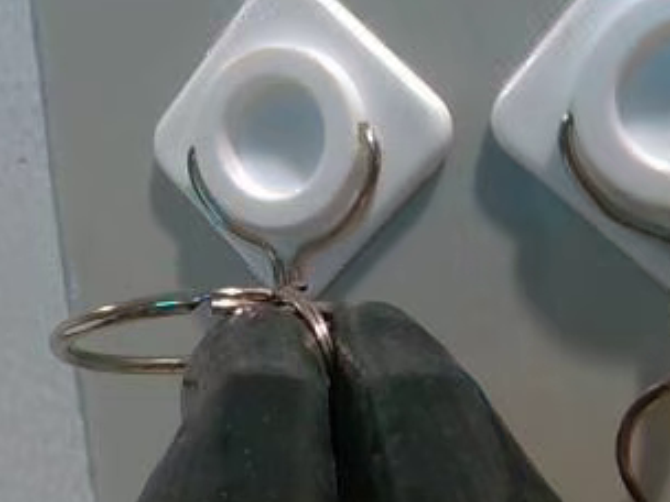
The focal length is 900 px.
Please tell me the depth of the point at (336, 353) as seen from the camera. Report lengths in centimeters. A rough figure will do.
Approximately 9 cm.
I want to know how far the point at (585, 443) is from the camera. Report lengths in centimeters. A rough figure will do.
Looks like 13 cm.
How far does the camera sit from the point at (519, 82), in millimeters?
The point at (519, 82) sits about 130 mm away.
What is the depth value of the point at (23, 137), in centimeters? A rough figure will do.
18 cm.
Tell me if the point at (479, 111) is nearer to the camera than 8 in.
yes
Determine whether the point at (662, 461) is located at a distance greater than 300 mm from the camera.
no
